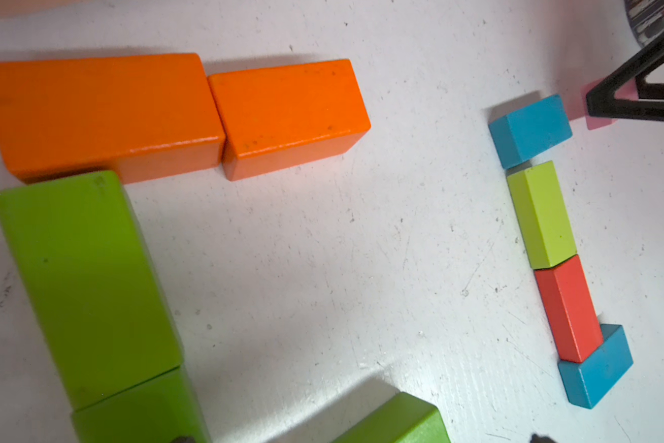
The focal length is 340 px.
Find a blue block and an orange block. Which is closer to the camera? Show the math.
Blue block: pixel (531, 130), depth ≈ 20.9 cm
Orange block: pixel (125, 115), depth ≈ 10.4 cm
Compare the depths: 10.4 < 20.9
Answer: orange block
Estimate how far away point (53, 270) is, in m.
0.094
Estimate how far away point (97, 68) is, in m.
0.101
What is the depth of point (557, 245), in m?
0.214
